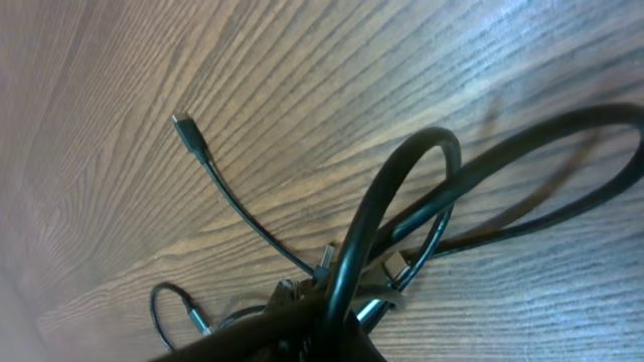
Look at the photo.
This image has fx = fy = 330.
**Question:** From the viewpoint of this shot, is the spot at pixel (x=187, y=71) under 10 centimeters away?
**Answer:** no

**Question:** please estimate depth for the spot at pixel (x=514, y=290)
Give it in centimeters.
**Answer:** 14.4 centimeters

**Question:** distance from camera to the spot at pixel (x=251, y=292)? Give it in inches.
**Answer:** 9.9 inches

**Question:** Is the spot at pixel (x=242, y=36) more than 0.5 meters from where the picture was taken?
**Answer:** no

